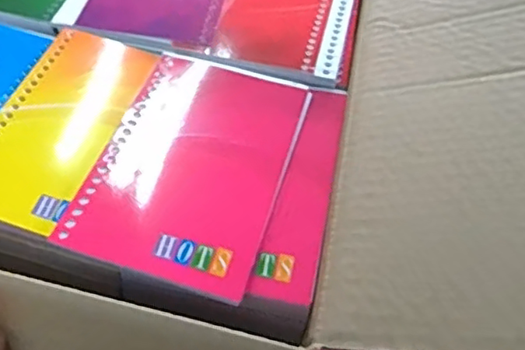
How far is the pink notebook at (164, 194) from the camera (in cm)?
26.7
